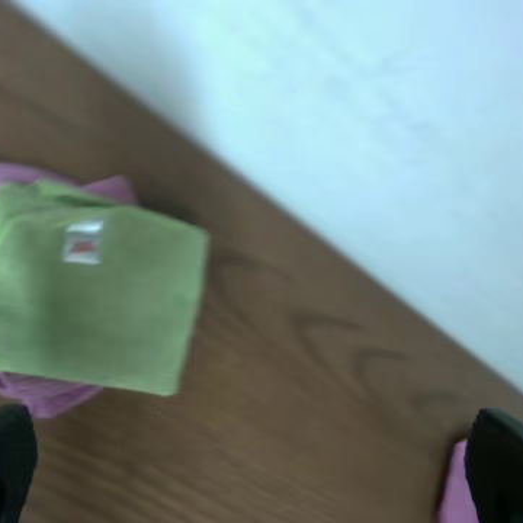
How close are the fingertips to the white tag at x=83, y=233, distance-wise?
9.0 in
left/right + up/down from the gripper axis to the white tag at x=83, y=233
left: 4.0 in; down: 1.6 in
